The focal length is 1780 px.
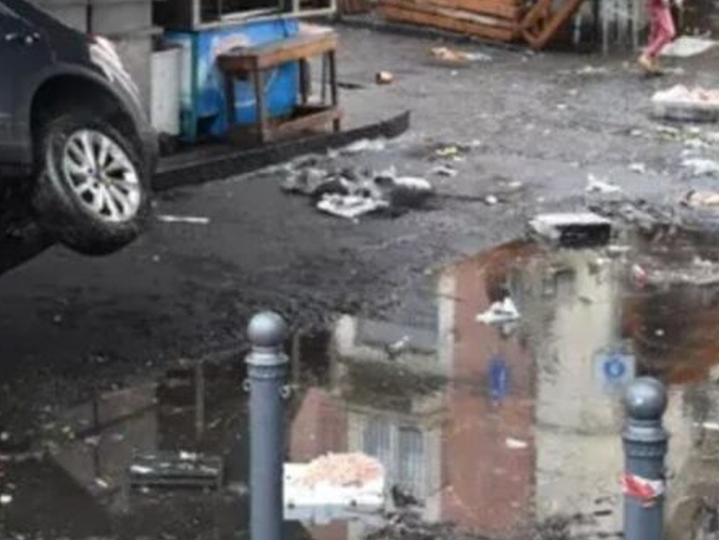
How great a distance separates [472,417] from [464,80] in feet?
42.2

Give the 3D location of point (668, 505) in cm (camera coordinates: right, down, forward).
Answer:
(120, 91, 710)

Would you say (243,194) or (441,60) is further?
(441,60)

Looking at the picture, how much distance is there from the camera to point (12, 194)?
8.19 meters

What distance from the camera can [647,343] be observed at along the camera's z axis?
9792mm

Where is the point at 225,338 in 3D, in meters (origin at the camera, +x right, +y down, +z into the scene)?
(-0.73, 0.37, 9.68)

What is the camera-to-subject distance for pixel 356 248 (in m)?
12.0

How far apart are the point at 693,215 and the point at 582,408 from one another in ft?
17.2

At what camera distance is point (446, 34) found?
24375 mm

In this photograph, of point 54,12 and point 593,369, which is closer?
point 593,369

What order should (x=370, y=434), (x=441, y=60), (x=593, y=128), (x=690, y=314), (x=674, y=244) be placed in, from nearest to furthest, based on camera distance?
(x=370, y=434)
(x=690, y=314)
(x=674, y=244)
(x=593, y=128)
(x=441, y=60)

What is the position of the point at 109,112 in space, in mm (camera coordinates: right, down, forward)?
(-1260, -792, 8873)

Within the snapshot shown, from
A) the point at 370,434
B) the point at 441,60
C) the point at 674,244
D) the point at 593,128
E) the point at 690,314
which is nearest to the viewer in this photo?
the point at 370,434

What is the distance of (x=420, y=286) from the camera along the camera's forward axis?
11.1m

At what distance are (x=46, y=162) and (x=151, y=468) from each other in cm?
178

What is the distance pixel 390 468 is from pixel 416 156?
8514 mm

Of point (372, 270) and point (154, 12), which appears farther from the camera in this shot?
point (154, 12)

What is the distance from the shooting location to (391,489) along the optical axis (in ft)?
23.9

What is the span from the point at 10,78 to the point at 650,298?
436cm

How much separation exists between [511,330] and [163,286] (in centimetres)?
217

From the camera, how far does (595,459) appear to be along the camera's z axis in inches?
304

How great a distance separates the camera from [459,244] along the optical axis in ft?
40.4

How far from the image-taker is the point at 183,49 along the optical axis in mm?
14455
